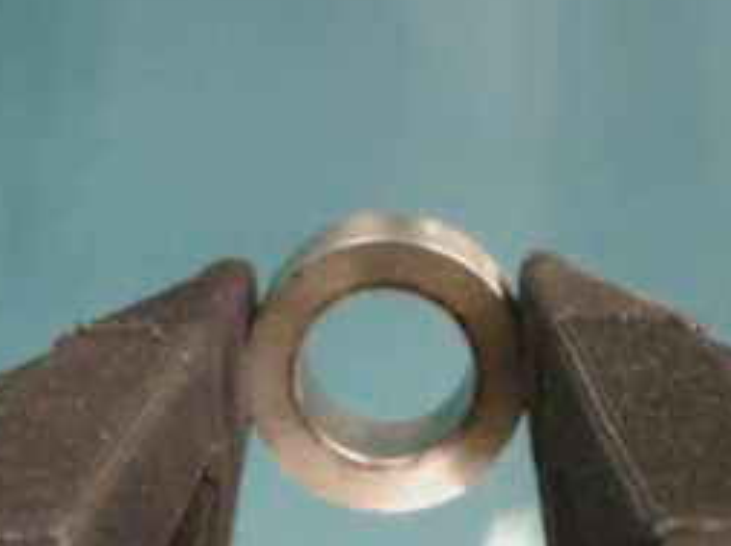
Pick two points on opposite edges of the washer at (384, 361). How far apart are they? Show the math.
True span: about 2.6 cm
Edges: (384, 215), (384, 512)
Apparent span = 512 - 215 = 297 px
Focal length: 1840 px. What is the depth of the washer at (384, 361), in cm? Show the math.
Distance = focal length * true span / apparent span = 1840 * 2.6 / 297 = 16.1 cm
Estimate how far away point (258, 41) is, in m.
0.227
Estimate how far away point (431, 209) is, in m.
0.226
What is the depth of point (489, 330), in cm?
16.1
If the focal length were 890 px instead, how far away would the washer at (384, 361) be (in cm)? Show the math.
Distance = focal length * true span / apparent span = 890 * 2.6 / 297 = 7.8 cm
